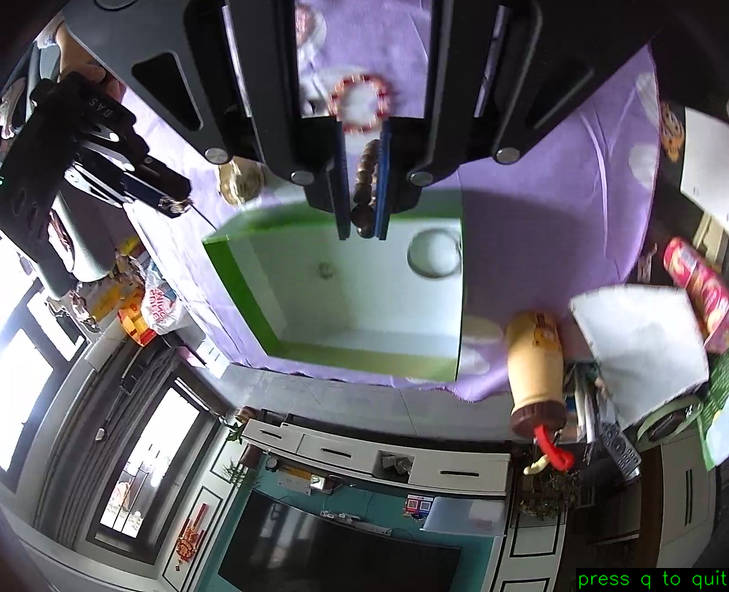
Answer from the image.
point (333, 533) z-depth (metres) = 1.46
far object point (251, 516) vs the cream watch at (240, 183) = point (251, 516)
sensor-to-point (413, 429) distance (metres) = 1.63
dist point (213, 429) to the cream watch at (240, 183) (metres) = 3.04
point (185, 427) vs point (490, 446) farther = point (185, 427)
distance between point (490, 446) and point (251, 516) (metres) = 1.91
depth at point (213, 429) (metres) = 2.46
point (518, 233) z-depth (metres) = 0.24
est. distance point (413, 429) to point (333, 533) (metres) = 0.98
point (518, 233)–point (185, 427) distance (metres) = 3.30
